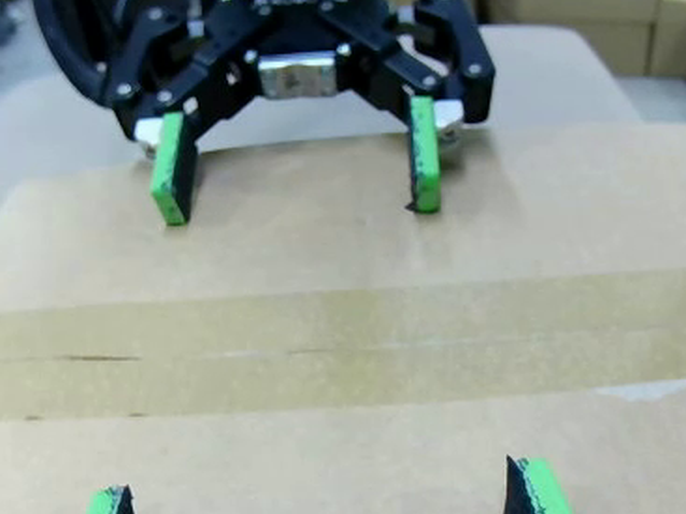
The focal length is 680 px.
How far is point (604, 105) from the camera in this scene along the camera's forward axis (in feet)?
1.73

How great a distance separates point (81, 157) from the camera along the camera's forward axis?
0.52 m

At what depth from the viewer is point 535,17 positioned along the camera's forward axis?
2373 mm

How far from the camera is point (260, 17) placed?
0.984 feet

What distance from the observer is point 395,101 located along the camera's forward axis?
0.31 meters

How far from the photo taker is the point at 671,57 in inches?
97.78
